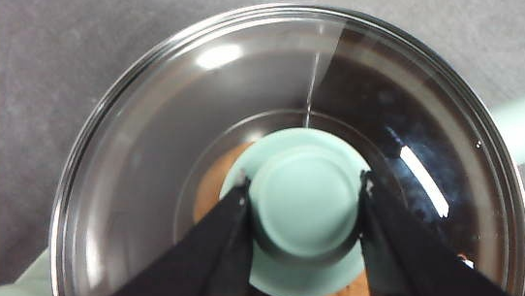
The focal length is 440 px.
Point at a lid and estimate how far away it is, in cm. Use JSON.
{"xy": [253, 73], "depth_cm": 18.2}
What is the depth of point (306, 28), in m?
0.180
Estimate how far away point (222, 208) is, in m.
0.101
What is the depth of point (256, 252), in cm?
11.8
